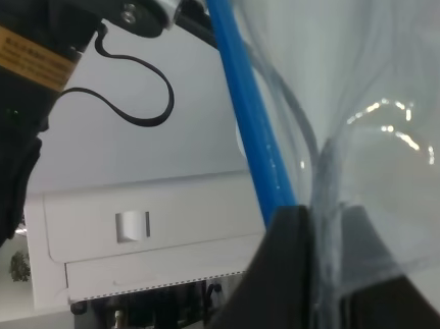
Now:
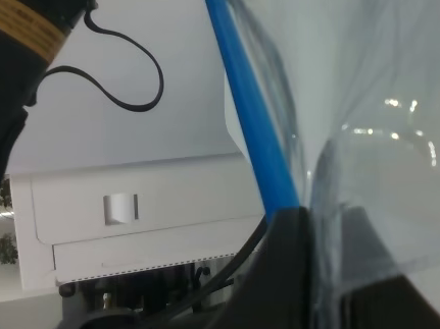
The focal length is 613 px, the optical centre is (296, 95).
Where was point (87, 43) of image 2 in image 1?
[97, 66]
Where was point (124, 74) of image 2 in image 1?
[134, 92]
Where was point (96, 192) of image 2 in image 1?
[108, 209]
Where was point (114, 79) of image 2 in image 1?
[125, 97]
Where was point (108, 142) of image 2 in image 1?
[119, 159]
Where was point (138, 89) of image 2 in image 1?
[147, 104]
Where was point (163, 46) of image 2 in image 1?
[173, 63]
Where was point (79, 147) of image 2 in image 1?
[90, 165]
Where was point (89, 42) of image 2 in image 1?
[99, 66]
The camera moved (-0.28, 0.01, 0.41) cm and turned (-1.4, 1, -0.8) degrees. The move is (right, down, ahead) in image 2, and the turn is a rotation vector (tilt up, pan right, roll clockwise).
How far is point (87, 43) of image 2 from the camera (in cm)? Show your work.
Same point in image 1: (97, 66)
Lens distortion: small
Corrected for the turn = (97, 66) rotated by (1.4, -1, 0.8) degrees = (85, 48)
Shift in y = 48 - 43 = 5 px, too small to triangulate
Depth ~ 82.5 cm
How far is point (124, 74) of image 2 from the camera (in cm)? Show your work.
Same point in image 1: (134, 92)
Lens distortion: small
Corrected for the turn = (134, 92) rotated by (1.4, -1, 0.8) degrees = (123, 75)
Shift in x = 123 - 124 = -1 px, too small to triangulate
Depth ~ 87.3 cm
